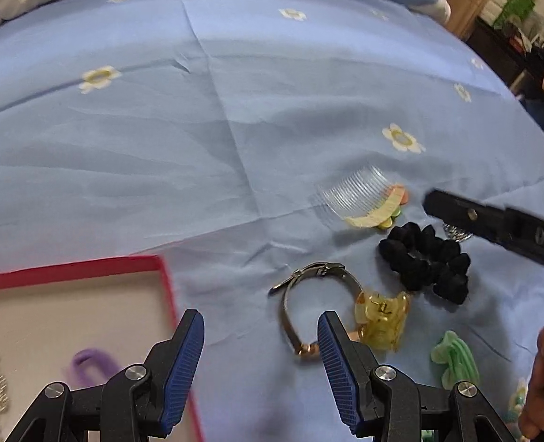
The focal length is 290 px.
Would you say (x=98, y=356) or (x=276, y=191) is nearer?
(x=98, y=356)

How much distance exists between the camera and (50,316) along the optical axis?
0.13 meters

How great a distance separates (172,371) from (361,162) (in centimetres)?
22.6

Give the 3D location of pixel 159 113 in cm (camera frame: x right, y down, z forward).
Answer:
(-9.6, -9.5, 22.6)

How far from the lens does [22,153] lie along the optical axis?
0.18m

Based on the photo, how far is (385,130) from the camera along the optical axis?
282 millimetres

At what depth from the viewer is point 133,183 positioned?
189 millimetres

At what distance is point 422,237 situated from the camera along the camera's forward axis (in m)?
0.20

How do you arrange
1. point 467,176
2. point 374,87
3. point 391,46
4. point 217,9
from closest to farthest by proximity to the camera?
point 467,176 < point 374,87 < point 217,9 < point 391,46

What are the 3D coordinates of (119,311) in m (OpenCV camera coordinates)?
(-0.088, 0.051, 0.145)

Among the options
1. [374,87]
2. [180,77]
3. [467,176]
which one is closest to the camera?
[180,77]

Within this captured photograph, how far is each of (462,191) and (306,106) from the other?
193 millimetres

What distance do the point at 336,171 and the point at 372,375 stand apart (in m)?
0.18

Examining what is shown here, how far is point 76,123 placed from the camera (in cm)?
20.7

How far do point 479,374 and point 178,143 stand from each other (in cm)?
30.7

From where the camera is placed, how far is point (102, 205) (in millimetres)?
177

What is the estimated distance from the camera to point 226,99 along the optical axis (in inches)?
9.80

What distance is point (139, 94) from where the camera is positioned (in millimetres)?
235

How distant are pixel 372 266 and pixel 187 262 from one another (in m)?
0.13

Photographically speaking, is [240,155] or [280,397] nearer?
[280,397]

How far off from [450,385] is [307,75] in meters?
0.33

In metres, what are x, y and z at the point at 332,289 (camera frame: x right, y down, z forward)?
(0.040, 0.044, 0.182)

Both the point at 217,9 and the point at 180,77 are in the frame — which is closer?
the point at 180,77
